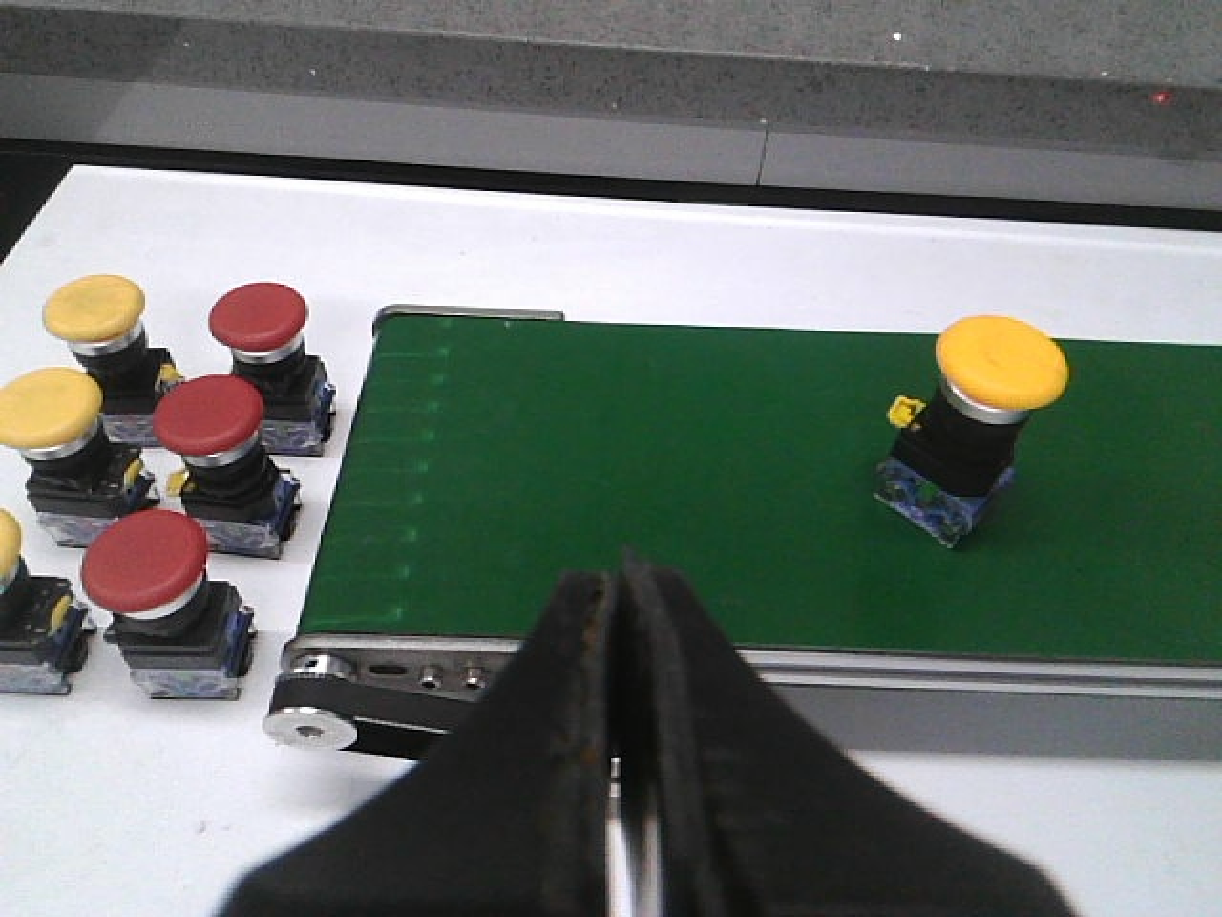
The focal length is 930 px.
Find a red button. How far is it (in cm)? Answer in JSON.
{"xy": [142, 564], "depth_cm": 29.8}
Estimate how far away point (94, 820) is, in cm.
31.6
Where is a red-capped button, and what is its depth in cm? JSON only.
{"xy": [256, 316], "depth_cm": 37.5}
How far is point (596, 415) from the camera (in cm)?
35.8
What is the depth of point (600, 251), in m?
0.531
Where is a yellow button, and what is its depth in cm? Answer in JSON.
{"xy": [995, 358], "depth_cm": 28.2}
